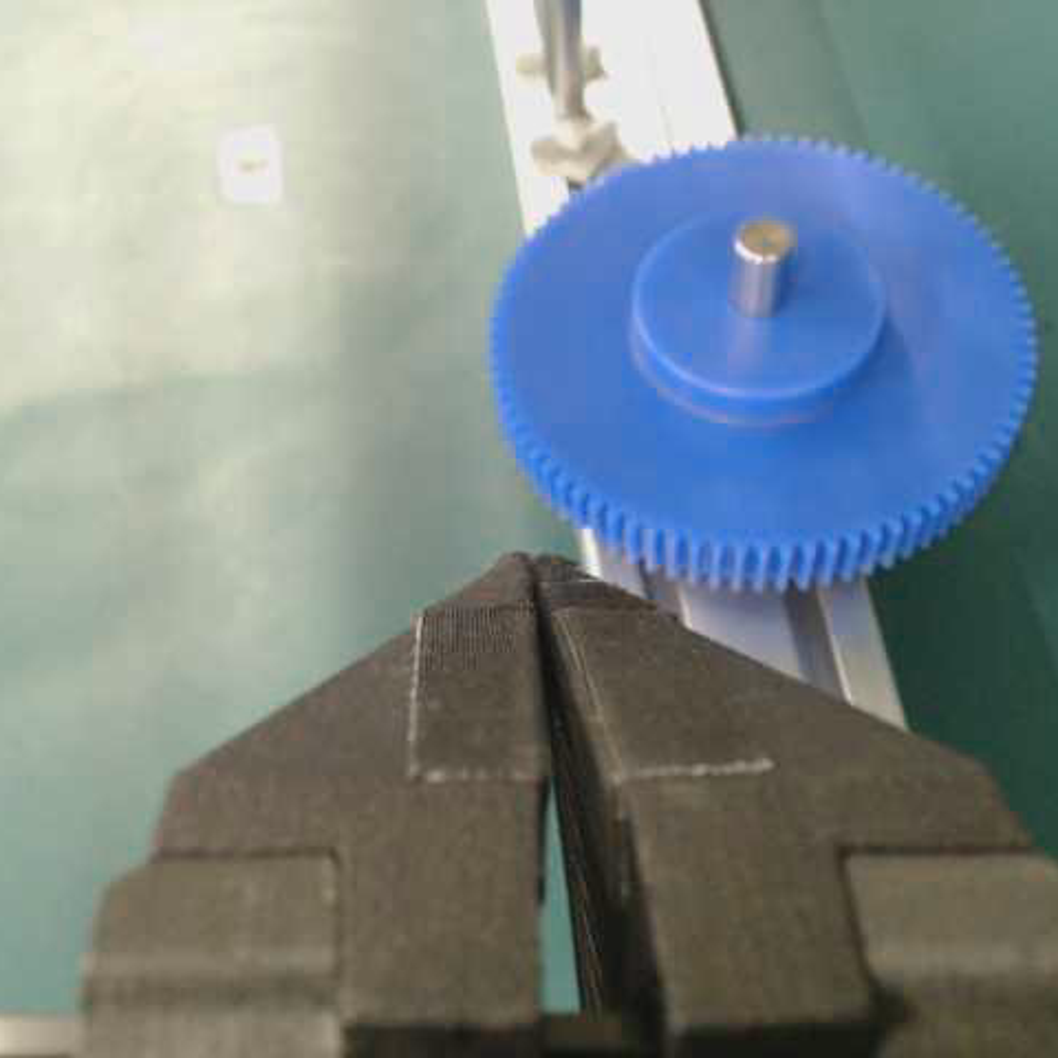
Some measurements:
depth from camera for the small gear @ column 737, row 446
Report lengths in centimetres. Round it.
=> 32
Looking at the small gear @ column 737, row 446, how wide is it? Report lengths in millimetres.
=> 122
